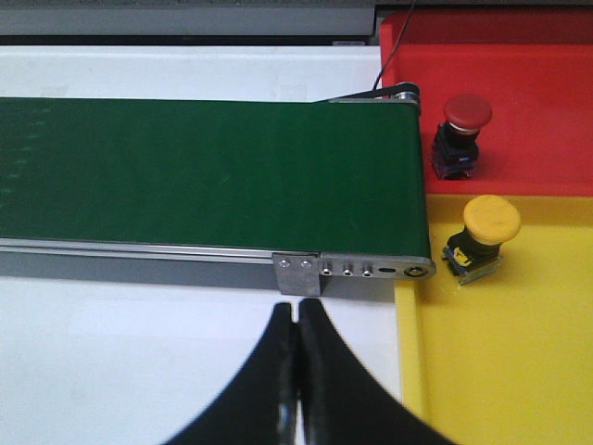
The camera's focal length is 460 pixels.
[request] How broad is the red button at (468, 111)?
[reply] 1.4 inches
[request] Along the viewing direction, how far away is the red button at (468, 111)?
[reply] 14.7 inches
